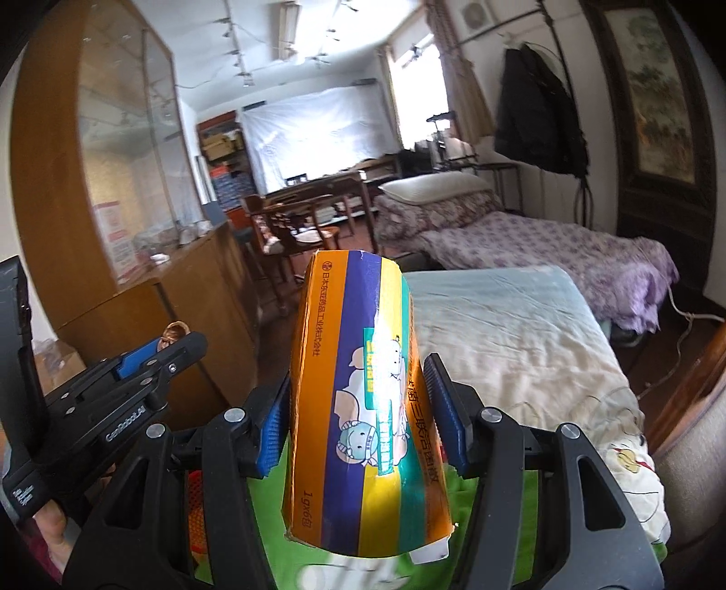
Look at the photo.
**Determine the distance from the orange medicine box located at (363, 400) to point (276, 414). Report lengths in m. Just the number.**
0.03

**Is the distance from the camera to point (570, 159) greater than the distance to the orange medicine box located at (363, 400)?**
Yes

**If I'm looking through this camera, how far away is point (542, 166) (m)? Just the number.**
1.08

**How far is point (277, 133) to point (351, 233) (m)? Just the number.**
1.75

